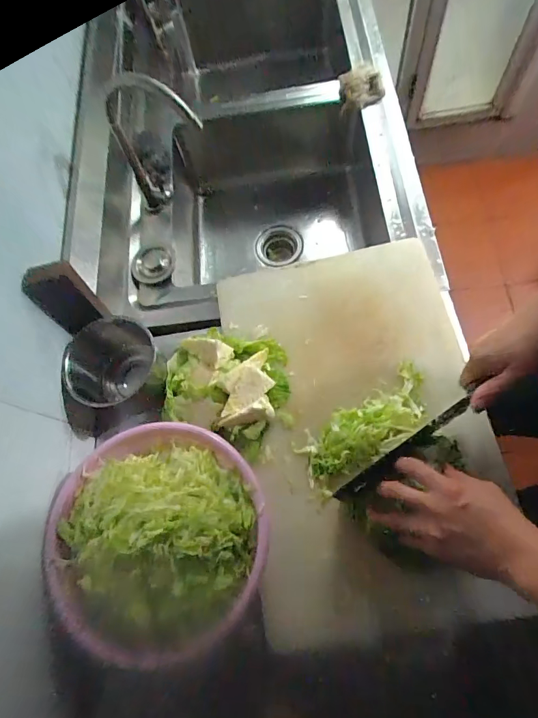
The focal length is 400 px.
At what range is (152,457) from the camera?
0.516 meters

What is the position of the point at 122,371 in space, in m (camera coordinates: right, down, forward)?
(-0.238, 0.020, 0.648)

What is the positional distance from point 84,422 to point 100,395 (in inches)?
2.98

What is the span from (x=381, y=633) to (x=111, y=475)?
1.271ft

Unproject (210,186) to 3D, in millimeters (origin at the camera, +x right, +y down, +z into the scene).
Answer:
(-142, -416, 962)

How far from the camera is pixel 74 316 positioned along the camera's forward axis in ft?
1.858

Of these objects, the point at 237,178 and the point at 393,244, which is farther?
the point at 237,178

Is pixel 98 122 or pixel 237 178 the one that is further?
pixel 237 178

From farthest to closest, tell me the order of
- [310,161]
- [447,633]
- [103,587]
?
[310,161] > [447,633] > [103,587]

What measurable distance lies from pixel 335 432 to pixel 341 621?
0.236 metres

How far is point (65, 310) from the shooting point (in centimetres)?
55.7

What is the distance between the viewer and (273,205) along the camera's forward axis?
1.023m

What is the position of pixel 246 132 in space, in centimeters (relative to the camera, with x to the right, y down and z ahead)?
(-4.6, -46.0, 81.2)

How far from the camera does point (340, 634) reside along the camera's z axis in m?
0.508

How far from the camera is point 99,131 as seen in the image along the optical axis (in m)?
0.625

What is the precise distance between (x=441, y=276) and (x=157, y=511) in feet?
1.770

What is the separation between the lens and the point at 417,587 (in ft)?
1.655

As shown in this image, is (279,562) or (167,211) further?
(167,211)

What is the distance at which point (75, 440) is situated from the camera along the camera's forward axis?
602mm

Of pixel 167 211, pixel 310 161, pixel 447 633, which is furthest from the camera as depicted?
pixel 310 161

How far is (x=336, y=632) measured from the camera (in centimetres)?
50.8

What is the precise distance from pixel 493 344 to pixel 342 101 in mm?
581

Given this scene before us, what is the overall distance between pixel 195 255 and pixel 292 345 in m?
0.425
